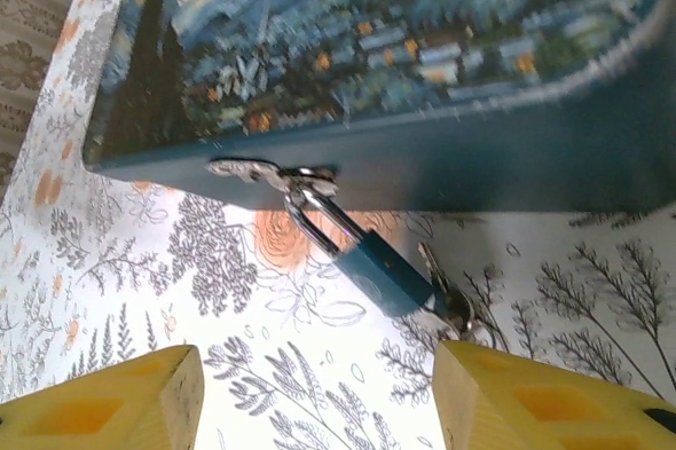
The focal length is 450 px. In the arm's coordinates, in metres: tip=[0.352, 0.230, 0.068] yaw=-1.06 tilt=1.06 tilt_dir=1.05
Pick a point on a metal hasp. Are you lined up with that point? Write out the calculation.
Metal hasp: at (275, 175)
Spot straight below the gripper: (441, 367)
Error right in the image ≈ -0.006 m
Error up in the image ≈ 0.043 m
Image right, in the arm's axes = (cos(yaw), sin(yaw)) = (cos(-1.06), sin(-1.06)) = (0.489, -0.872)
Image up, in the arm's axes = (-sin(yaw), cos(yaw)) = (0.872, 0.489)
Move = error right × image right + error up × image up = -0.006 × (0.489, -0.872) + 0.043 × (0.872, 0.489) = (0.035, 0.026) m
Goal = tip + move = (0.352, 0.230) + (0.035, 0.026) = (0.387, 0.256) m
Length of the move = √(0.035² + 0.026²) = 0.044 m
Lined up (within 0.02 m)? 0.044 ≥ 0.02, so no
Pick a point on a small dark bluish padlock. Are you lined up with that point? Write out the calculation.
Small dark bluish padlock: at (380, 269)
Spot straight below the gripper: (441, 367)
Error right in the image ≈ 0.004 m
Error up in the image ≈ 0.023 m
Image right, in the arm's axes = (cos(yaw), sin(yaw)) = (cos(-1.06), sin(-1.06)) = (0.489, -0.872)
Image up, in the arm's axes = (-sin(yaw), cos(yaw)) = (0.872, 0.489)
Move = error right × image right + error up × image up = 0.004 × (0.489, -0.872) + 0.023 × (0.872, 0.489) = (0.022, 0.008) m
Goal = tip + move = (0.352, 0.230) + (0.022, 0.008) = (0.374, 0.238) m
Length of the move = √(0.022² + 0.008²) = 0.023 m
Lined up (within 0.02 m)? 0.023 ≥ 0.02, so no
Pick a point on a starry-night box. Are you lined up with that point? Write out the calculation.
Starry-night box: at (402, 22)
Spot straight below the gripper: (441, 367)
Error right in the image ≈ 0.040 m, ignoring height (the point only appears left of the landing spot because of the viewpoint)
Error up in the image ≈ 0.050 m
Image right, in the arm's axes = (cos(yaw), sin(yaw)) = (cos(-1.06), sin(-1.06)) = (0.489, -0.872)
Image up, in the arm's axes = (-sin(yaw), cos(yaw)) = (0.872, 0.489)
Move = error right × image right + error up × image up = 0.040 × (0.489, -0.872) + 0.050 × (0.872, 0.489) = (0.063, -0.010) m
Goal = tip + move = (0.352, 0.230) + (0.063, -0.010) = (0.415, 0.220) m
Length of the move = √(0.063² + (-0.010)²) = 0.064 m
Lined up (within 0.02 m)? 0.064 ≥ 0.02, so no
